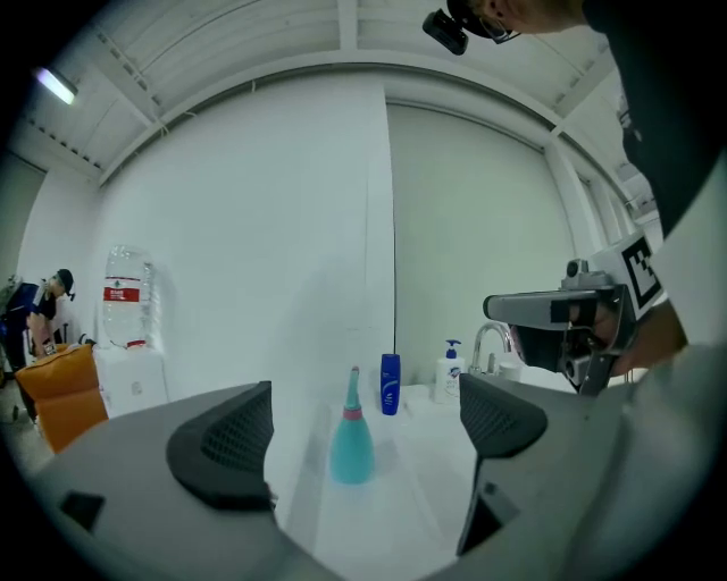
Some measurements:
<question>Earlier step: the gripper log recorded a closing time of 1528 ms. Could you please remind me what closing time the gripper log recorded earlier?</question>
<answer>1528 ms</answer>
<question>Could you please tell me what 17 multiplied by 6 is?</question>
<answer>102</answer>
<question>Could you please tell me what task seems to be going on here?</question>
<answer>A gripper seems to be approaching the items beside a sink, perhaps to pick one up or move it.</answer>
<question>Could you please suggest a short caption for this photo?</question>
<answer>Gripper facing bottles by a sink</answer>
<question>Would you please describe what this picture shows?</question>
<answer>A fisheye view between two gripper jaws shows several bottles near a sink and faucet against a white wall, with a person working in the background on the left and part of another person on the right.</answer>
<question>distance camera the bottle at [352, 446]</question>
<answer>About 8.7 inches</answer>
